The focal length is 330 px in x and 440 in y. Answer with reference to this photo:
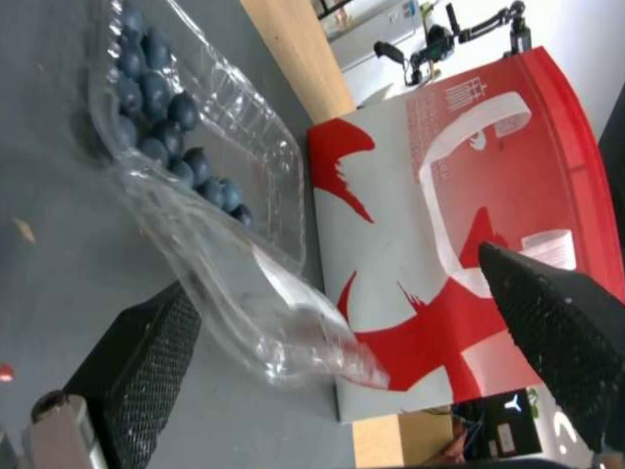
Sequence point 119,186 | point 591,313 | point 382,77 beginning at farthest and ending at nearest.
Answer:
point 382,77 → point 119,186 → point 591,313

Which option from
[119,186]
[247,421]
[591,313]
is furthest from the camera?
[247,421]

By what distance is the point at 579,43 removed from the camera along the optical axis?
9.545 feet

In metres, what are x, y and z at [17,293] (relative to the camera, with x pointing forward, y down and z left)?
(0.127, 0.018, 0.117)

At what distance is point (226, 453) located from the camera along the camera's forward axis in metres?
0.211

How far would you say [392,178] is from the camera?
367 mm

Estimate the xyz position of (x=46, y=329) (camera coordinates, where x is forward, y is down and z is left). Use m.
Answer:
(0.134, 0.030, 0.111)

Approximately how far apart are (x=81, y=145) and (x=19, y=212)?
0.040 meters

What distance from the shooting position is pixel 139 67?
7.47 inches

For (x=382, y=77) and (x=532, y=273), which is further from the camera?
(x=382, y=77)

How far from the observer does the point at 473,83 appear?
1.153 ft

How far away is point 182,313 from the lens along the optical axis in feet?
0.326

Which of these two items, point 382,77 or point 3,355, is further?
point 382,77

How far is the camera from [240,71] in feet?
1.032

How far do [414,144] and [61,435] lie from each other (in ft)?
1.167

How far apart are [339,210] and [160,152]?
24.6cm

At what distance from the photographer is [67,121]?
0.519ft

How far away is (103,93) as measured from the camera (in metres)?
0.170

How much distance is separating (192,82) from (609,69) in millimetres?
4226

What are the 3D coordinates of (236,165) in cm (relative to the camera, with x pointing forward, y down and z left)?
(28.8, -4.6, 6.7)

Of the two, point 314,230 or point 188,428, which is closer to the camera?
point 188,428

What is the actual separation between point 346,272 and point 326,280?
35 mm

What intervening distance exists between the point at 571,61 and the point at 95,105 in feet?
13.204
